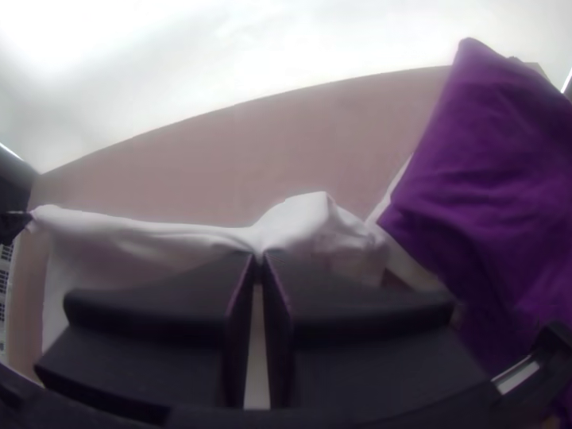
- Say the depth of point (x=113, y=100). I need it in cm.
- 48.3 centimetres
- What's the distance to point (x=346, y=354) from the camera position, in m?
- 0.040 metres
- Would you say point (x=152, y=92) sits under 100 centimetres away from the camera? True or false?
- true
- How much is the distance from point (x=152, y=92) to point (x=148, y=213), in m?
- 0.294 metres
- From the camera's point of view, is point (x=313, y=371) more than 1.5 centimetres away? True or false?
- true
